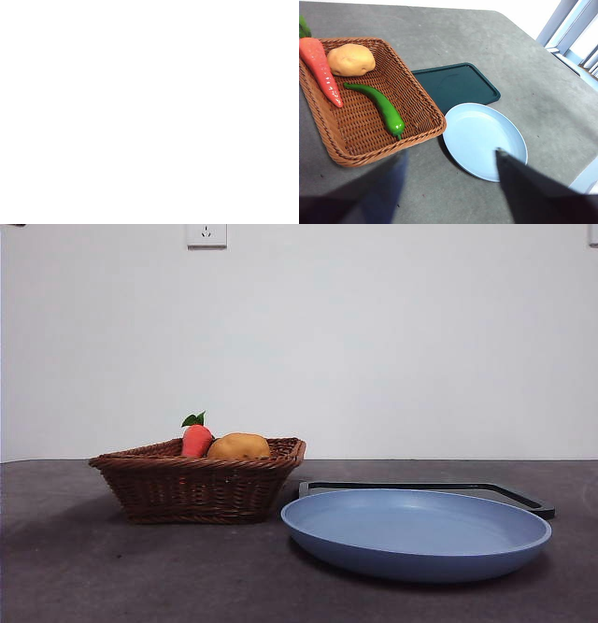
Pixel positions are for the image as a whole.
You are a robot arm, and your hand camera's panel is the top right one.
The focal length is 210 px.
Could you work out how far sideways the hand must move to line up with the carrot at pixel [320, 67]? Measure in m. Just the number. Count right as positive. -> -0.231
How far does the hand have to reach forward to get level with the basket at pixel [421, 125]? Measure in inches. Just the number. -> 10.4
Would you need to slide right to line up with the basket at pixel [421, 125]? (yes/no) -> No.
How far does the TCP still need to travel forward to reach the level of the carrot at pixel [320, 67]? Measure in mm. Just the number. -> 263
